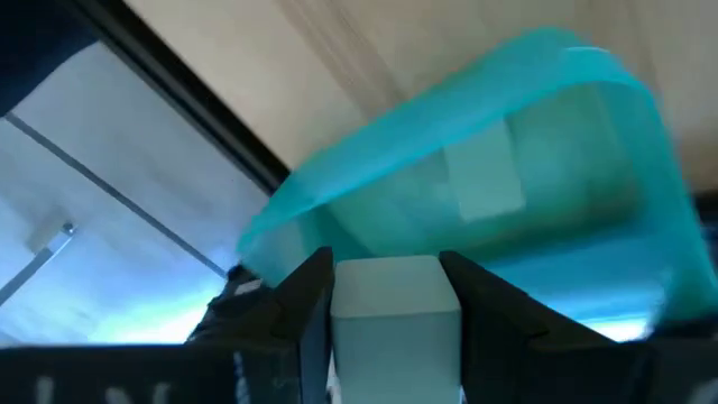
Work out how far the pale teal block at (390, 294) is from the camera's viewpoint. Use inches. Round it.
3 in
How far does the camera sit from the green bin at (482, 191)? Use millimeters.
210 mm
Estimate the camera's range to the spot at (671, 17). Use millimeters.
143 mm
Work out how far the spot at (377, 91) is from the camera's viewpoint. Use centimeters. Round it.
20 cm
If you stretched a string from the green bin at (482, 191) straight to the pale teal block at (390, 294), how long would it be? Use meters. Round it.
0.14 m
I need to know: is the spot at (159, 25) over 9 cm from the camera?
yes
